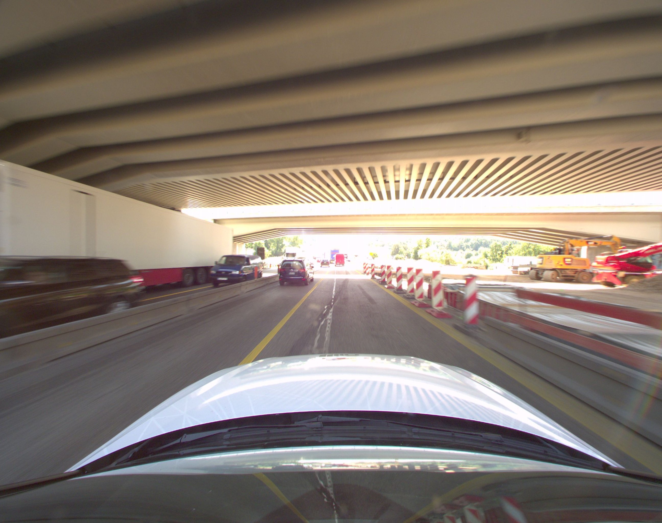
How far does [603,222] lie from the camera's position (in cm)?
2444

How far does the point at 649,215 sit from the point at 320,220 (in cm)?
3286

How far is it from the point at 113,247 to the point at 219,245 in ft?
27.4

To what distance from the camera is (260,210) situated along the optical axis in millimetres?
33297

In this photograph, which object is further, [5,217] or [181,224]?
[181,224]

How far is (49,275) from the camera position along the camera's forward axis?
5.55 m

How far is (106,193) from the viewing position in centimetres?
899

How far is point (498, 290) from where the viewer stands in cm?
901

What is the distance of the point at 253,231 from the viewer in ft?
111

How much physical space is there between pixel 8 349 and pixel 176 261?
10.3 meters

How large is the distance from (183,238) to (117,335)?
9735 millimetres

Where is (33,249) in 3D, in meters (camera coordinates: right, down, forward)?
(-8.30, -0.29, 6.81)

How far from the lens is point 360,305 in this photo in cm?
833

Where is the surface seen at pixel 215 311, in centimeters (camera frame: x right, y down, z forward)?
(-365, 155, 751)

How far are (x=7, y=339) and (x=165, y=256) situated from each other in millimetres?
8672

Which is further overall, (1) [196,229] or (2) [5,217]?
(1) [196,229]

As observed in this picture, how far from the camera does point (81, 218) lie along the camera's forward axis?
806cm

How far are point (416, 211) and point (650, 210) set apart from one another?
20.1m

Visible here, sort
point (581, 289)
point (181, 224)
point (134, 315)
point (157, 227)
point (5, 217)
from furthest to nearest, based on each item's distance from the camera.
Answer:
point (581, 289) > point (181, 224) > point (157, 227) > point (5, 217) > point (134, 315)

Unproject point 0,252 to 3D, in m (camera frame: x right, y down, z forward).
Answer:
(-8.31, -0.19, 6.14)

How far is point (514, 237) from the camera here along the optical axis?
34768mm

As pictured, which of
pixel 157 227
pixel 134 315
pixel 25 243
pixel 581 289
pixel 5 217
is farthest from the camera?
pixel 581 289

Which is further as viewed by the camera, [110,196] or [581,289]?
[581,289]
